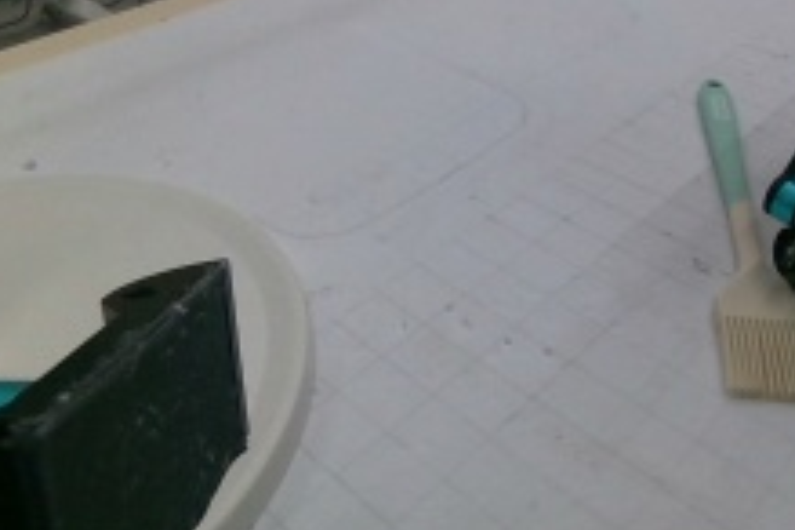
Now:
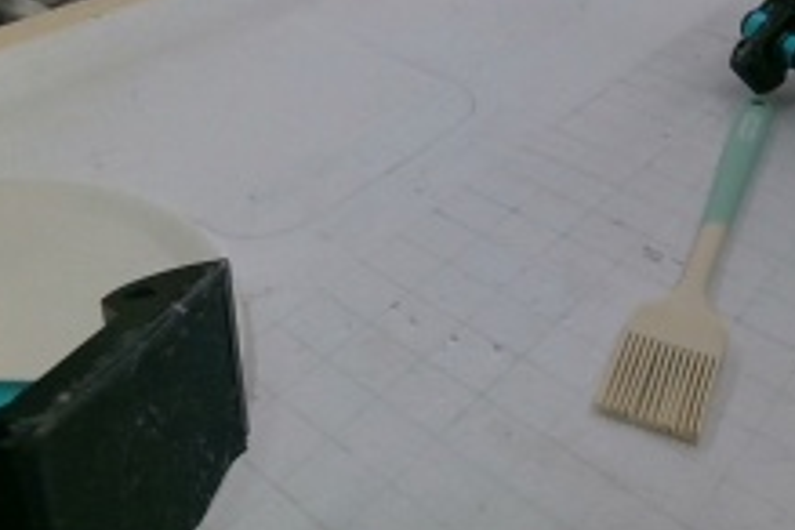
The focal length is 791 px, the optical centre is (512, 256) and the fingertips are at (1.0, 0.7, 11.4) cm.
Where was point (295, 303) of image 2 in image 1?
[353, 302]
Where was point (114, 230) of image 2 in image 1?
[183, 227]
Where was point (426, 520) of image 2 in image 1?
[479, 516]
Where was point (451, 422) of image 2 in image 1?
[504, 423]
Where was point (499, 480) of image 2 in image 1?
[550, 480]
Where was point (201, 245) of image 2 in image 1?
[263, 243]
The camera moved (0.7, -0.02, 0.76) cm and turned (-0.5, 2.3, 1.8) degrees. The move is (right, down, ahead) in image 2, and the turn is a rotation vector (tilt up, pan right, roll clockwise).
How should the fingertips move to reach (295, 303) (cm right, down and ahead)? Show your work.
Match in image 1: (353, 302)
Lens distortion: small
With the camera's turn undone = (353, 302) rotated by (0.5, -2.3, -1.8) degrees = (321, 301)
Disparity in x = 321 − 295 = 26 px
Pixels from centre = 321 − 512 = -191 px
Depth = (focal length × move right − pixels from centre × move ahead) / disparity = (791 × 0.7 − (-191) × 0.76) / 26 = (553.7 − (-145.16)) / 26 = 698.86 / 26 = 26.9 cm
Right of the camera = (x − centre x) × depth / focal length = (295 − 512) × 26.9 / 791 = -7.4 cm
Down from the camera = (y − centre y) × depth / focal length = (303 − 256) × 26.9 / 791 = 1.6 cm
Offset = (right, down, depth) − fingertips = (-7.4, 1.6, 26.9) − (1.0, 0.7, 11.4) = (-8.4, 0.9, 15.5) cm
Between the fingers? no
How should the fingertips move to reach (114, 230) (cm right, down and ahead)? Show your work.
Match in image 1: (183, 227)
Lens distortion: small
With the camera's turn undone = (183, 227) rotated by (0.5, -2.3, -1.8) degrees = (144, 231)
Disparity in x = 144 − 114 = 30 px
Pixels from centre = 144 − 512 = -368 px
Depth = (focal length × move right − pixels from centre × move ahead) / disparity = (791 × 0.7 − (-368) × 0.76) / 30 = (553.7 − (-279.68)) / 30 = 833.38 / 30 = 27.8 cm
Right of the camera = (x − centre x) × depth / focal length = (114 − 512) × 27.8 / 791 = -14.0 cm
Down from the camera = (y − centre y) × depth / focal length = (230 − 256) × 27.8 / 791 = -0.9 cm
Offset = (right, down, depth) − fingertips = (-14.0, -0.9, 27.8) − (1.0, 0.7, 11.4) = (-15.0, -1.6, 16.4) cm
Between the fingers? no
